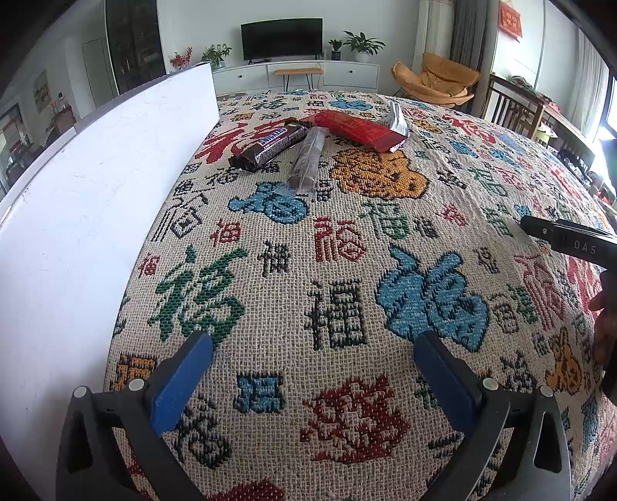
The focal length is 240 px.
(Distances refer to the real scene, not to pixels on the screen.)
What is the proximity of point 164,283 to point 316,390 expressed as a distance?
4.33 inches

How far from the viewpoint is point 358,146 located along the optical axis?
22.9 centimetres

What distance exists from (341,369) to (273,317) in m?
0.043

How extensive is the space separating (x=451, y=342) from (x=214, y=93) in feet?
1.283

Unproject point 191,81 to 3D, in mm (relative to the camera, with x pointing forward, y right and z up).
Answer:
(180, -136, 206)

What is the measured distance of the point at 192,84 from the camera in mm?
186

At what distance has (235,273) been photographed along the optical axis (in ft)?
0.438

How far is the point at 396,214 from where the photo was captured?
0.165 metres

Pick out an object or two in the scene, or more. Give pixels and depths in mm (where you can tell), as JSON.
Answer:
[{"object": "tall white panel", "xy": [96, 193]}, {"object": "silver packet", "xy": [395, 120], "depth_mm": 206}, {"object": "red packet", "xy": [359, 129], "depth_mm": 205}]

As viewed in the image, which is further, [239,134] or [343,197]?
[239,134]

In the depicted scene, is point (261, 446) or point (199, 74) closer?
point (261, 446)

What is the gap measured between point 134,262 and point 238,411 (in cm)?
12.5

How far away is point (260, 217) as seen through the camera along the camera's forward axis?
0.526 feet

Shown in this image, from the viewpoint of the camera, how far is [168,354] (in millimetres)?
103

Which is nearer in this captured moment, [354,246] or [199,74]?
[354,246]

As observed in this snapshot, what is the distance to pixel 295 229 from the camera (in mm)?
154

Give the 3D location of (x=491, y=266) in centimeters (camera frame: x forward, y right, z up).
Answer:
(13.7, 13.0, -0.1)

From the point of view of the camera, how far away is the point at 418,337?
101 mm
